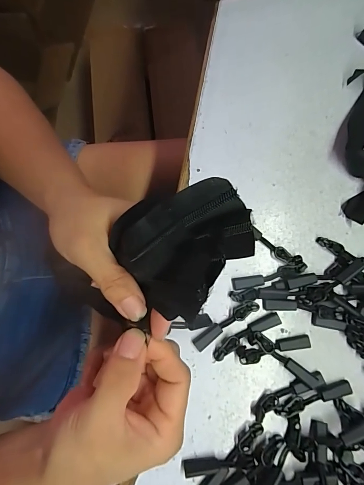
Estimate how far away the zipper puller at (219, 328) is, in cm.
23.2
